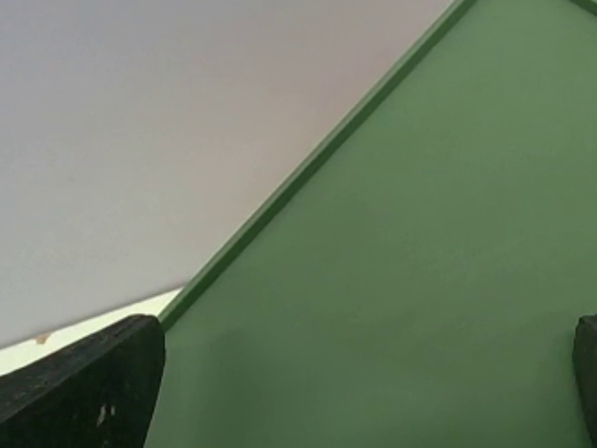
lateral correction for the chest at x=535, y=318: right
